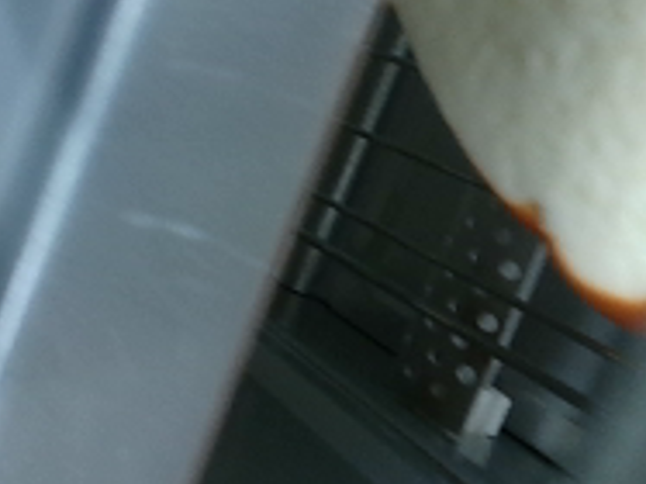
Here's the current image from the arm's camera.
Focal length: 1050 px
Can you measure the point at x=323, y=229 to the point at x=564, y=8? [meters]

approx 0.17m

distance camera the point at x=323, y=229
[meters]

About 0.34m from the camera.

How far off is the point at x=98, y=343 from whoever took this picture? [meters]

Maybe 0.10m.

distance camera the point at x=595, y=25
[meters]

0.17m from the camera.

